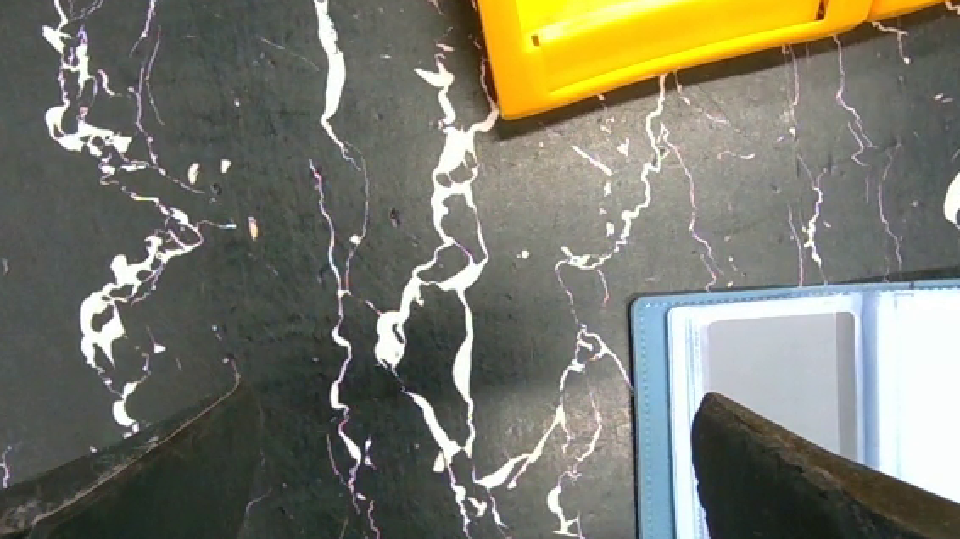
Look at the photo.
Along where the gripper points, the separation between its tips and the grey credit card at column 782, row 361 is 7.1 cm.
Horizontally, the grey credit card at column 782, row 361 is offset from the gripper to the right.
